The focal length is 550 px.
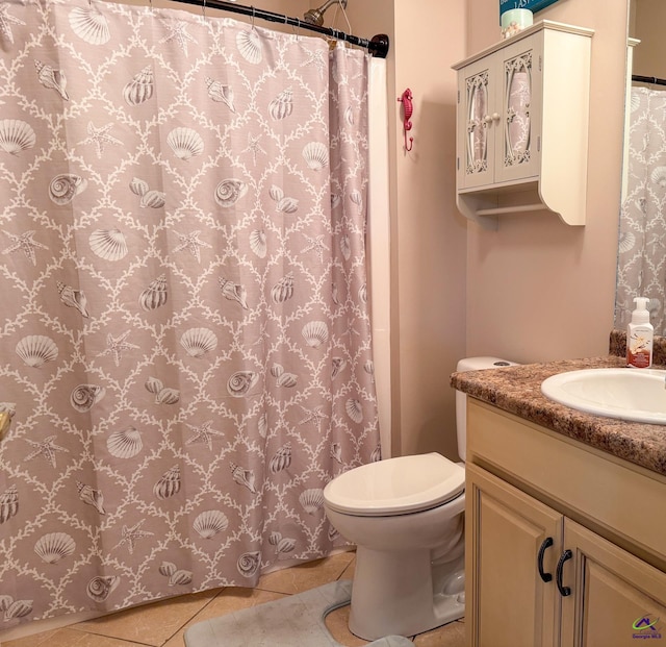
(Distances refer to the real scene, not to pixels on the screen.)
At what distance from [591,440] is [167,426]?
1342 mm

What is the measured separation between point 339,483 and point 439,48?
5.32 ft

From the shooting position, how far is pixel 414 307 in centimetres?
215

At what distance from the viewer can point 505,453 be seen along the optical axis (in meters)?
1.22

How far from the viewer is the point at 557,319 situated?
1.80m

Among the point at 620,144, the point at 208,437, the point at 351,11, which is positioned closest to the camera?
the point at 620,144

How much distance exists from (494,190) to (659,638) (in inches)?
53.1

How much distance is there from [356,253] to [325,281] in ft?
0.51

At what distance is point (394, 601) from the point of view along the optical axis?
1.73 m

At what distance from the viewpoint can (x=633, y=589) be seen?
94cm

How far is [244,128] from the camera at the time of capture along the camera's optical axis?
1815 millimetres

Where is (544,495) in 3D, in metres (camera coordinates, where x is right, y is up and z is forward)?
(0.43, -0.35, 1.12)

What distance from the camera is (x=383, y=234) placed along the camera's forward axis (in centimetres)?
212

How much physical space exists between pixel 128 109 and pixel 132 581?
1.53 meters

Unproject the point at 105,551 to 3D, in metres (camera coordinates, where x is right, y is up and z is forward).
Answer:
(-0.74, -0.74, 1.80)

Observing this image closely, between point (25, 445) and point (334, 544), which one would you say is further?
point (334, 544)

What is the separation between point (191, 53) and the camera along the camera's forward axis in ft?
5.65

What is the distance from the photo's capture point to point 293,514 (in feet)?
6.86

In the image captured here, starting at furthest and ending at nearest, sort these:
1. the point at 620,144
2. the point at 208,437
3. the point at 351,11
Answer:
the point at 351,11 > the point at 208,437 > the point at 620,144

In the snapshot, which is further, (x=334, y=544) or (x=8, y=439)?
(x=334, y=544)

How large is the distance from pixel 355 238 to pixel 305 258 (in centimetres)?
21

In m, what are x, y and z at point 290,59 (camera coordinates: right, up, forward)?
(-0.14, 0.90, 1.89)

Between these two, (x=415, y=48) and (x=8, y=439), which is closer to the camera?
(x=8, y=439)
